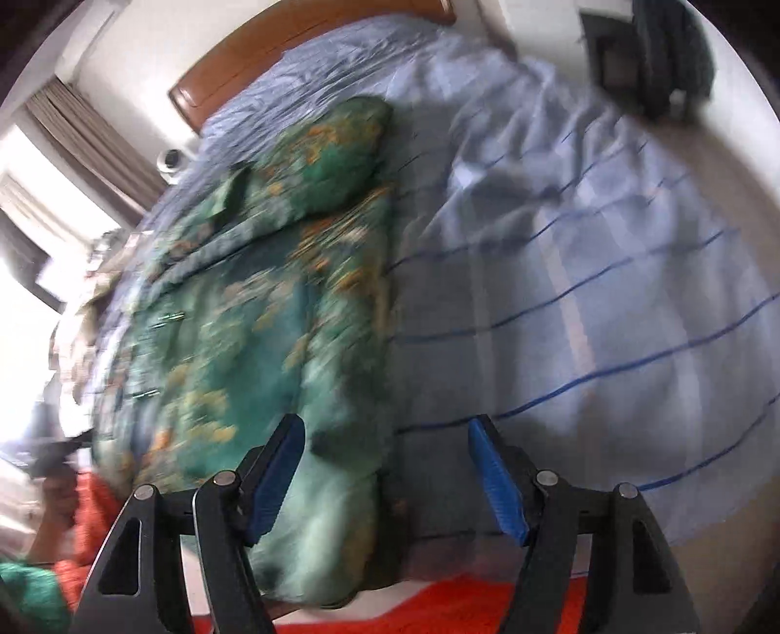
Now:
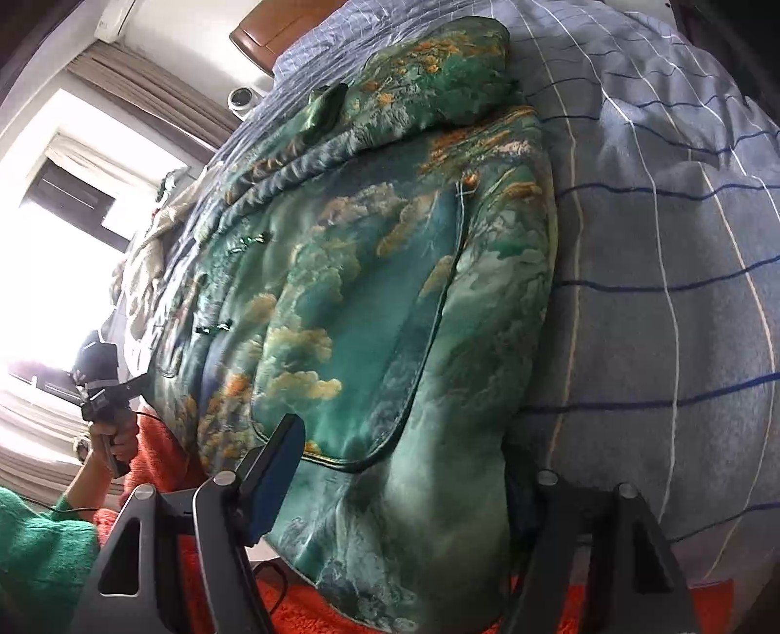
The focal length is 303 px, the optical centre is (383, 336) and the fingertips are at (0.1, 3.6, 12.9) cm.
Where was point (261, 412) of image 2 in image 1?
[182, 458]
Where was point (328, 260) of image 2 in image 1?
[225, 336]
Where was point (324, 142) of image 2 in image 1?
[228, 229]
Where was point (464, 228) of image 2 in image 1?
[311, 312]
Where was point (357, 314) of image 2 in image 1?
[242, 380]
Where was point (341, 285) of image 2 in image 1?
[232, 357]
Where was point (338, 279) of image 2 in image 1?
[230, 352]
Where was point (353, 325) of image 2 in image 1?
[239, 388]
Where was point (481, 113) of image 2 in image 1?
[342, 202]
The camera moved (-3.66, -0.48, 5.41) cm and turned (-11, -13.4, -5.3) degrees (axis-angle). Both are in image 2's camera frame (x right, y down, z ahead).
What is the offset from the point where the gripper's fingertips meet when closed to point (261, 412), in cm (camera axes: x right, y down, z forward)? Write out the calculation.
In image 1: (182, 458)
Lens distortion: too large to triangulate
Estimated depth ~ 14.3 cm
Right of the camera ~ -6.3 cm
Down from the camera ~ 3.9 cm
From the fingertips = (right, down, depth) - fingertips = (-6.3, 3.9, 14.3) - (0.1, 3.6, 12.9) = (-6.4, 0.3, 1.4) cm
Would the fingertips close on that exact spot? no
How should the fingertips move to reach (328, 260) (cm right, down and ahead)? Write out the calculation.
In image 1: (225, 336)
Lens distortion: too large to triangulate
Estimated depth ~ 16.2 cm
Right of the camera = (x - centre x) * depth / focal length = (328 - 383) * 16.2 / 303 = -2.9 cm
Down from the camera = (y - centre y) * depth / focal length = (260 - 336) * 16.2 / 303 = -4.1 cm
From the fingertips = (right, down, depth) - fingertips = (-2.9, -4.1, 16.2) - (0.1, 3.6, 12.9) = (-3.0, -7.7, 3.3) cm
Would the fingertips close on that exact spot? no
